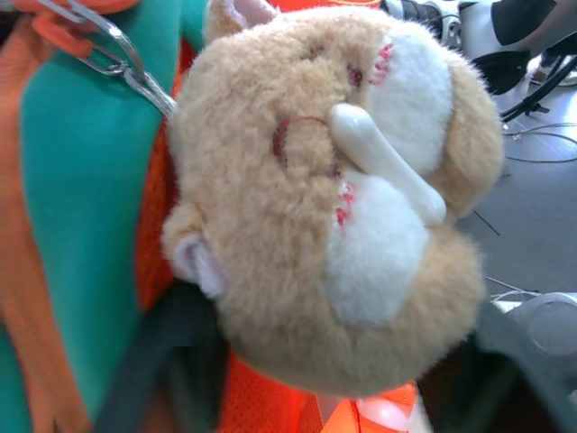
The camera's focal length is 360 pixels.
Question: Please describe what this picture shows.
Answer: A plush animal toy with tan and white fur is held close to the camera, with orange and teal fabric, a metal clip and a grey floor with cables behind it.

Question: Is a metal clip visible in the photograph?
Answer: Yes, it is.

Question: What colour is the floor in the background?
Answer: Grey.

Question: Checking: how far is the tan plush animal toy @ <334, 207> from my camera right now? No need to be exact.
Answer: Somewhere near 0.06 meters.

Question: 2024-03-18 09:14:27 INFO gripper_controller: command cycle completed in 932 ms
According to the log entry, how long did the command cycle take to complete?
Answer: 932 ms

